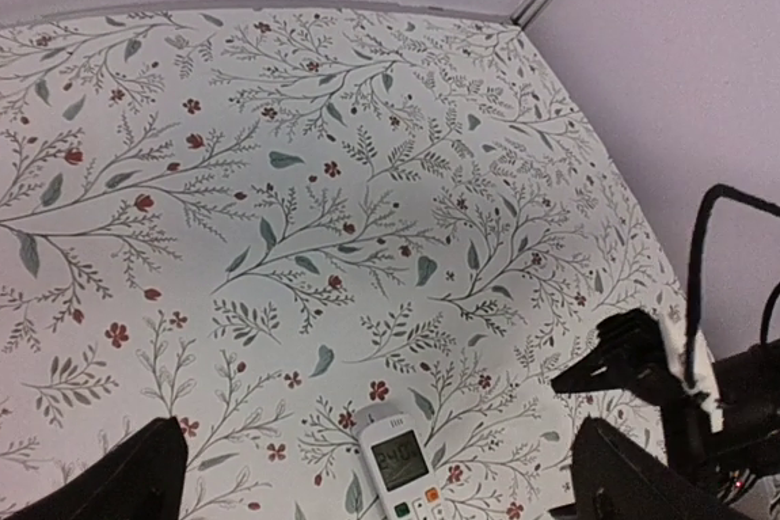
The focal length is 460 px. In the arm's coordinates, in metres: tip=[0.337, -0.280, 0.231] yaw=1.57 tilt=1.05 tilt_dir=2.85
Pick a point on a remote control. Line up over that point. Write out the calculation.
Remote control: pixel (398, 465)
Where the gripper would land: (226, 455)
Error right in the picture ≈ 0.118 m
Error up in the picture ≈ -0.001 m
Picture right, in the arm's axes = (cos(yaw), sin(yaw)) = (cos(1.57), sin(1.57)) = (0.001, 1.000)
Picture up, in the arm's axes = (-sin(yaw), cos(yaw)) = (-1.000, 0.001)
Move = error right × picture right + error up × picture up = 0.118 × (0.001, 1.000) + (-0.001) × (-1.000, 0.001) = (0.001, 0.118) m
Target = tip + move = (0.337, -0.280) + (0.001, 0.118) = (0.338, -0.162) m
Length of the move = √(0.001² + 0.118²) = 0.118 m
Lined up already (within 0.02 m)? 0.118 ≥ 0.02, so no
